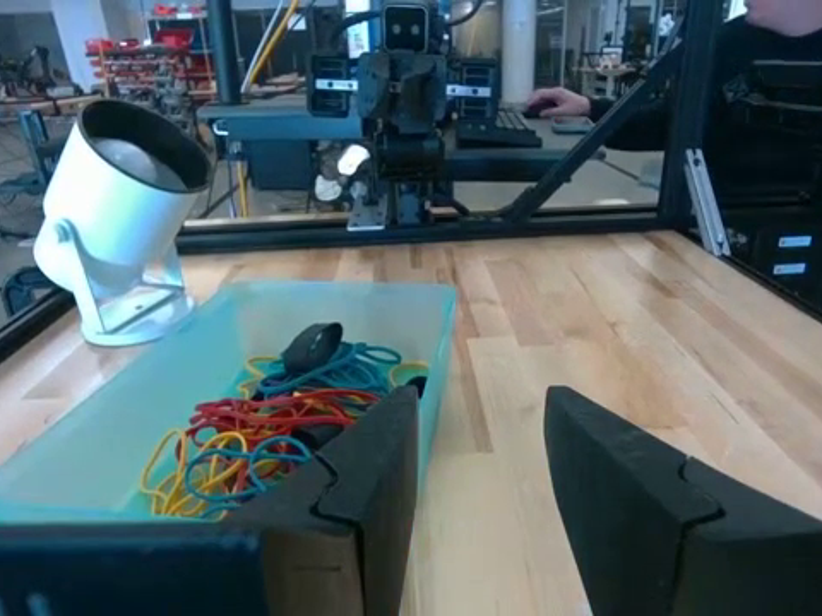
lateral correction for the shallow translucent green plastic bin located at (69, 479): left
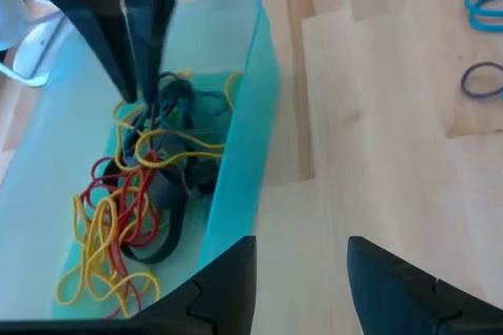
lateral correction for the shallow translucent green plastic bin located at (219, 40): left
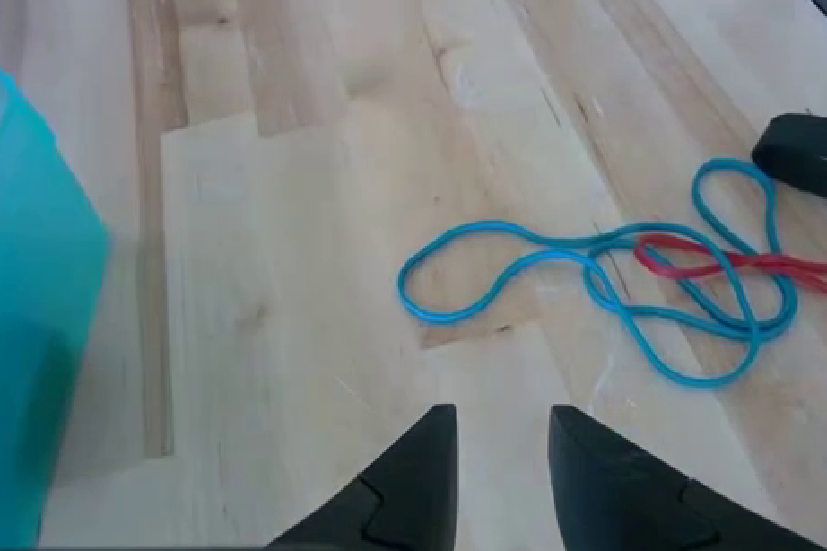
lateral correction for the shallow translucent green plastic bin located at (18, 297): left
